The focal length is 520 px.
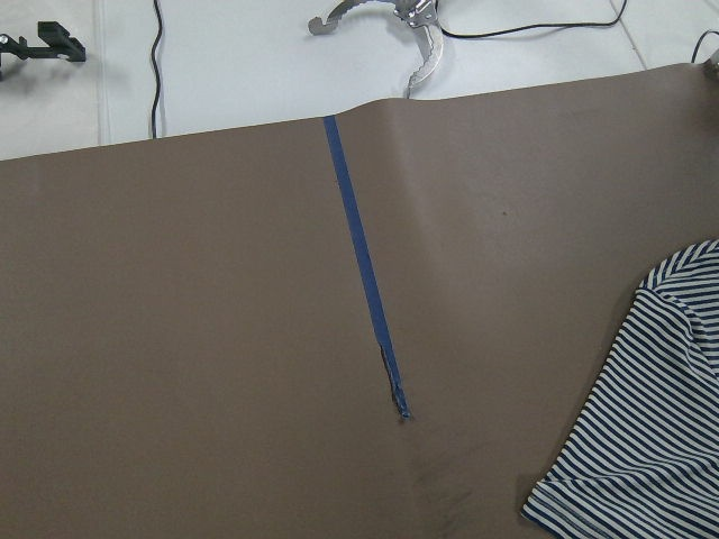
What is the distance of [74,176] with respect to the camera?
403 millimetres

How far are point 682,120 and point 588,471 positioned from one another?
1.069 ft

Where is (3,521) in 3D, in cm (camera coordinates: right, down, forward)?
(-21.8, 15.2, 31.6)

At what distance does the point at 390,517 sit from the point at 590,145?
34.3 centimetres

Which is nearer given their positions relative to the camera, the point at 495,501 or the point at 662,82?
the point at 495,501

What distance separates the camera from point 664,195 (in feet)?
1.447

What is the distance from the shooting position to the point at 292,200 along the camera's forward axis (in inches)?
16.18

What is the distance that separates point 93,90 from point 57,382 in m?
0.340

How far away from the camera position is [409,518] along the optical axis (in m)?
0.336

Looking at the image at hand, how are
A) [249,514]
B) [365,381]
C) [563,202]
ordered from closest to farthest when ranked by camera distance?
[249,514], [365,381], [563,202]

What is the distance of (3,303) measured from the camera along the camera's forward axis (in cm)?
36.4

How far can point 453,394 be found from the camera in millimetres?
367

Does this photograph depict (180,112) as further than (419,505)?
Yes

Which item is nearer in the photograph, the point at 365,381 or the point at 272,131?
the point at 365,381

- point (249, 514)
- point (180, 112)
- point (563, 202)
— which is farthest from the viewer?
point (180, 112)

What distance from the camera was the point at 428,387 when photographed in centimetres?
36.7

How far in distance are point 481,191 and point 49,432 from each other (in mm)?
357

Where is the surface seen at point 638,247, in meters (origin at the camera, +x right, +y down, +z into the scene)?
(0.225, -0.020, 0.422)

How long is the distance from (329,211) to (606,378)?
239mm

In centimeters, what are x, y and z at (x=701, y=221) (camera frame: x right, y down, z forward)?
(28.5, -4.3, 43.5)

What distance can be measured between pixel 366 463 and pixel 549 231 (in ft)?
0.752

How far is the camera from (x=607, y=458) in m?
0.360

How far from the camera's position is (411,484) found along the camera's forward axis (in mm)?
343
